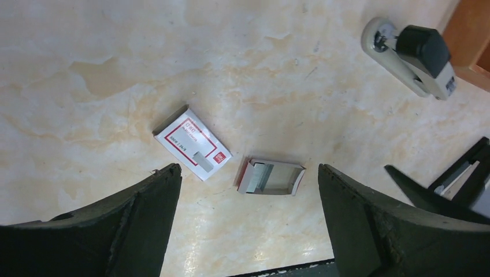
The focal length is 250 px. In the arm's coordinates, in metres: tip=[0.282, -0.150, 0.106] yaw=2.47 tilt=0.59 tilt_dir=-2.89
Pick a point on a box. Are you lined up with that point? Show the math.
Box: pixel (182, 134)
Where the gripper would land: (209, 120)
Offset right in the image ≈ -0.027 m
Offset up in the image ≈ -0.004 m
Image right, in the arm's axes = (cos(yaw), sin(yaw)) = (cos(2.47), sin(2.47)) = (-0.783, 0.622)
Image up, in the arm's axes = (-sin(yaw), cos(yaw)) = (-0.622, -0.783)
Move = offset right × image right + offset up × image up = -0.027 × (-0.783, 0.622) + (-0.004) × (-0.622, -0.783) = (0.024, -0.014) m
Target = tip + move = (0.282, -0.150) + (0.024, -0.014) = (0.306, -0.164) m
Distance to move = √(0.024² + (-0.014)²) = 0.028 m
Lined up (within 0.02 m)? 0.028 ≥ 0.02, so no
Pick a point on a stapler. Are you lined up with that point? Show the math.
Stapler: pixel (411, 51)
Where the gripper would land: (209, 120)
Offset right in the image ≈ 0.174 m
Offset up in the image ≈ 0.062 m
Image right, in the arm's axes = (cos(yaw), sin(yaw)) = (cos(2.47), sin(2.47)) = (-0.783, 0.622)
Image up, in the arm's axes = (-sin(yaw), cos(yaw)) = (-0.622, -0.783)
Move = offset right × image right + offset up × image up = 0.174 × (-0.783, 0.622) + 0.062 × (-0.622, -0.783) = (-0.175, 0.060) m
Target = tip + move = (0.282, -0.150) + (-0.175, 0.060) = (0.107, -0.090) m
Distance to move = √((-0.175)² + 0.060²) = 0.185 m
Lined up (within 0.02 m)? 0.185 ≥ 0.02, so no
